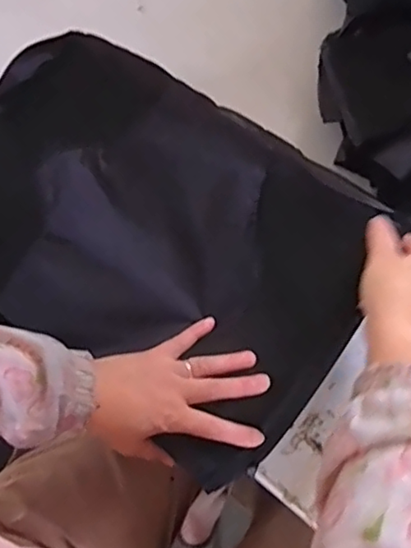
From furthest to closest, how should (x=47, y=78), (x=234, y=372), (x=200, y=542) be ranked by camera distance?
1. (x=200, y=542)
2. (x=47, y=78)
3. (x=234, y=372)

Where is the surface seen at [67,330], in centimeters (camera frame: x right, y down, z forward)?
(-12.9, 5.3, 56.5)

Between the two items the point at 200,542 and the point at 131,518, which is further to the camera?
the point at 200,542

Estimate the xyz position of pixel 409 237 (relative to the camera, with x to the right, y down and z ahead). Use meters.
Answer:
(0.177, -0.032, 0.514)

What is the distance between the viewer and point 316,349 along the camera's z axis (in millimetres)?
541

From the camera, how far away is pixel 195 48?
75.5 centimetres

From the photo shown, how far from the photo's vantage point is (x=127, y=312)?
0.577 meters

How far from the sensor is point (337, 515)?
0.364 metres

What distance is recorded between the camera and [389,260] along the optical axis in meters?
0.473

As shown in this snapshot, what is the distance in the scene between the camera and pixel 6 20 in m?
0.773

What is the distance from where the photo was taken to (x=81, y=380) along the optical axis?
49.1cm

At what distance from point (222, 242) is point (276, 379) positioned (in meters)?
0.140

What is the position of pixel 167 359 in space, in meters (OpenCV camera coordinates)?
(-0.034, 0.077, 0.540)

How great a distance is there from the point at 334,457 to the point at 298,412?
16.4cm

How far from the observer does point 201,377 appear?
0.535 metres

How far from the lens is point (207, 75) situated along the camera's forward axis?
28.73 inches

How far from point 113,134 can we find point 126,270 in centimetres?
13.6

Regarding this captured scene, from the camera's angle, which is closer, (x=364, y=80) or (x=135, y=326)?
(x=135, y=326)

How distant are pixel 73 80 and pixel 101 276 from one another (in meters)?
0.204

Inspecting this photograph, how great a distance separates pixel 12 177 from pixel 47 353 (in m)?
0.199

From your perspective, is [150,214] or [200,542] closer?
[150,214]

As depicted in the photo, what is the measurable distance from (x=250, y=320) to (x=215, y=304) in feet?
0.120

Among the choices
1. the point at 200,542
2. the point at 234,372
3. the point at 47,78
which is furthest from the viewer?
the point at 200,542
